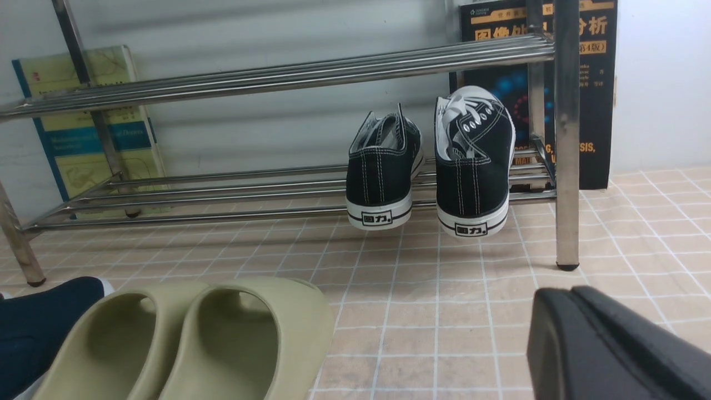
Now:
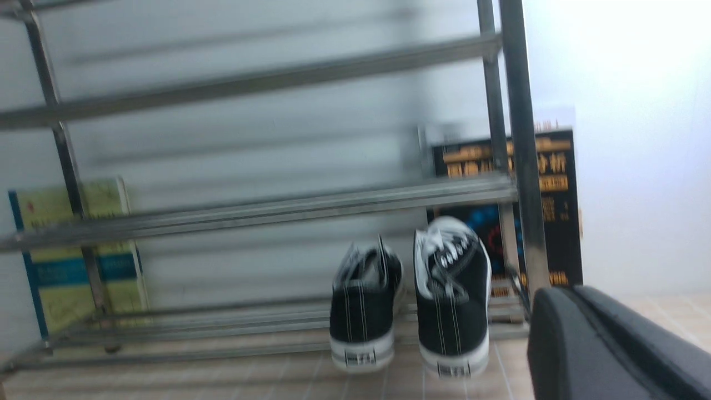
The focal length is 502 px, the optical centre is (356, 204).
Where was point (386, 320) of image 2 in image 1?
[403, 184]
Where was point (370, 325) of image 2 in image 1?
[387, 188]
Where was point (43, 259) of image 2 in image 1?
[55, 129]
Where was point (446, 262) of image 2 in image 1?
[469, 127]
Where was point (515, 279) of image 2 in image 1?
[540, 148]
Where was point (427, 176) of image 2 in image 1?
[452, 42]
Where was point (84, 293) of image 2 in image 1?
[100, 161]
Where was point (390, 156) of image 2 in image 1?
[412, 20]
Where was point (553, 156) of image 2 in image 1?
[593, 17]
